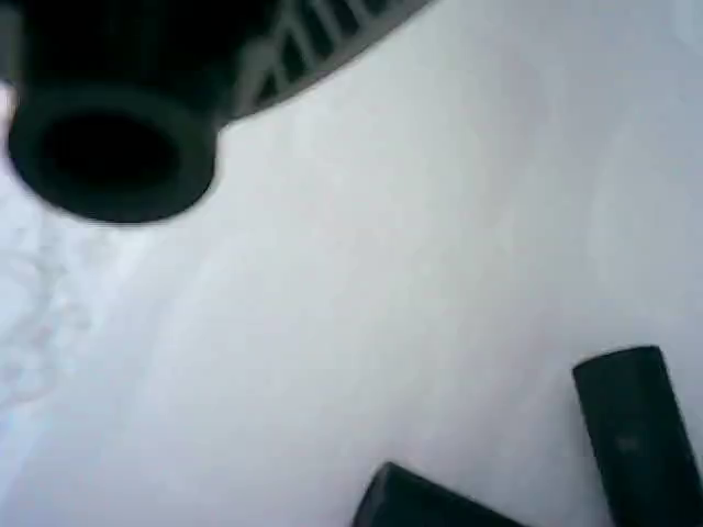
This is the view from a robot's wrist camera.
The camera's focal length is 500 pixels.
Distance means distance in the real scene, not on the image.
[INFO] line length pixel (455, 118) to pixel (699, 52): 4.0 in
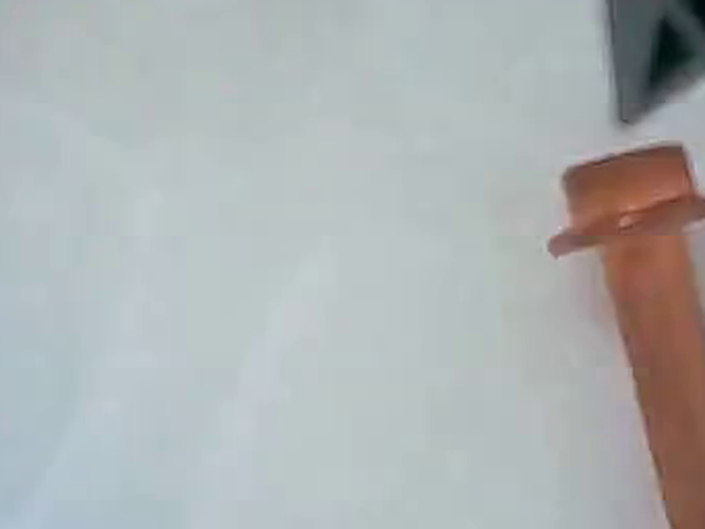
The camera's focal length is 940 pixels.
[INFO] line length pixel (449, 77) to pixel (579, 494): 4.4 in
